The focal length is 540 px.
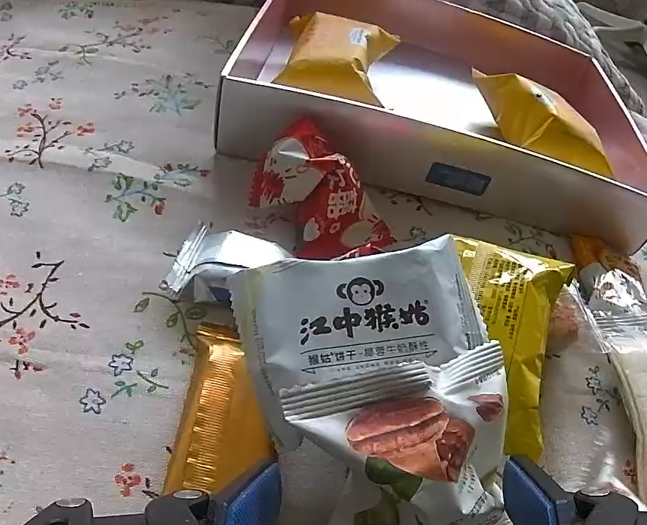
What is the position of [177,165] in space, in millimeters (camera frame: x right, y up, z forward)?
(-73, 49, 260)

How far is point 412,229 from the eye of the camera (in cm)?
26.6

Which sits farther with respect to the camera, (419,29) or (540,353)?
(419,29)

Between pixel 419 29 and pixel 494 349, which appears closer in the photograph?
pixel 494 349

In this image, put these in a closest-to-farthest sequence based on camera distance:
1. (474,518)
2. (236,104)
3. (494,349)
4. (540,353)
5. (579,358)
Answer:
(474,518), (494,349), (540,353), (579,358), (236,104)

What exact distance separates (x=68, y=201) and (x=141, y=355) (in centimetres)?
9.1

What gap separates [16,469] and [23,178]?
14.4cm

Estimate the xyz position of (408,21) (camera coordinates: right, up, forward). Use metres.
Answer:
(0.060, 0.189, 0.384)

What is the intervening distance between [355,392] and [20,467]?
11.7cm

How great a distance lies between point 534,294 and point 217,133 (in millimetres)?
170

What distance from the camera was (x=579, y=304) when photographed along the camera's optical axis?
0.214 metres

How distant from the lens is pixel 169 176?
25.3cm

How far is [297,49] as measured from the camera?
28.4 cm

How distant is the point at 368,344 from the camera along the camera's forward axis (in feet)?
0.538

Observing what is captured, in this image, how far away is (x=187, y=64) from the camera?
321 mm

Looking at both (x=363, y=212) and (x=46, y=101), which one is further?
(x=46, y=101)

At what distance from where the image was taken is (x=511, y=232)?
10.75 inches

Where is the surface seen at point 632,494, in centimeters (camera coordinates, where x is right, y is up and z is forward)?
(12.7, -9.4, 18.0)

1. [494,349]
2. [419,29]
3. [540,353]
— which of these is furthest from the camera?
[419,29]

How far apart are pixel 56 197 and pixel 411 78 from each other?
0.249m

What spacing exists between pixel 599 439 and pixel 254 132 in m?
0.213

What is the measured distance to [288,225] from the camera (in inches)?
9.80

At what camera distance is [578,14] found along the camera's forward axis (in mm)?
439
